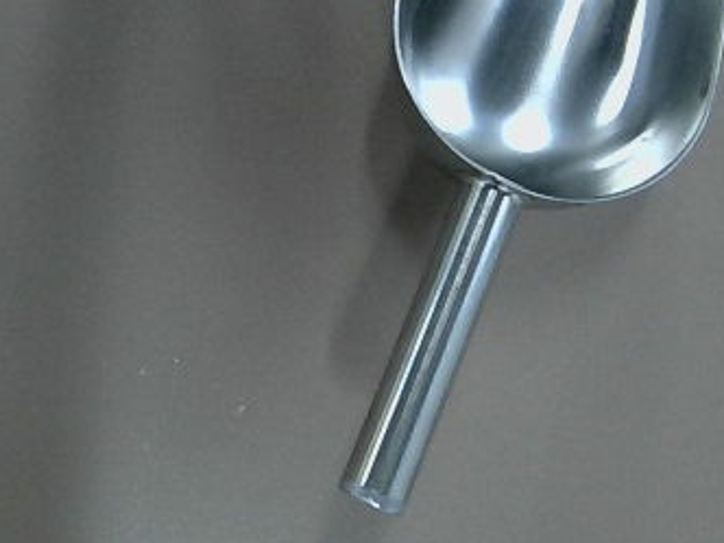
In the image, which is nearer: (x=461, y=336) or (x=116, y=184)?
(x=461, y=336)

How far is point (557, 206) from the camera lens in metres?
0.288

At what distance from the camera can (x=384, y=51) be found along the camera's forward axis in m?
0.324

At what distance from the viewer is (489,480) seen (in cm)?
33.3

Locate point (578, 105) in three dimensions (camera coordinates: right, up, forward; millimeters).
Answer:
(64, 49, 305)

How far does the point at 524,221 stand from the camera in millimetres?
332

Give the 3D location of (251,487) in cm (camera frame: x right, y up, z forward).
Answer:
(-3.5, -6.8, 32.1)

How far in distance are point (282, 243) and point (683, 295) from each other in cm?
13.2

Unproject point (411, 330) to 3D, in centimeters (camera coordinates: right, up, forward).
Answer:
(1.3, -1.6, 27.9)

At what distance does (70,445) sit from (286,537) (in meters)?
0.074

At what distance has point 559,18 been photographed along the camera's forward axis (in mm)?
308

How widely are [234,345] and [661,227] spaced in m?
0.144

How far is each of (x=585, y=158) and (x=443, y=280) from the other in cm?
6.0

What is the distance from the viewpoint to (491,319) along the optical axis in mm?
331

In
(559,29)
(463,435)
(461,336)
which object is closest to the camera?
(461,336)

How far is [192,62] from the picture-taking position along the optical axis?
0.314 m

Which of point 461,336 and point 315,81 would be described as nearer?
point 461,336

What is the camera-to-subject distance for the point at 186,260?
31.6cm

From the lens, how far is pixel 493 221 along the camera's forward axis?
0.282 m

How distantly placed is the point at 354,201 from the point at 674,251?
106 mm

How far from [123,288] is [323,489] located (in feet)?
0.296

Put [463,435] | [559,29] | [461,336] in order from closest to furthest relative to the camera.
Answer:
[461,336] < [559,29] < [463,435]
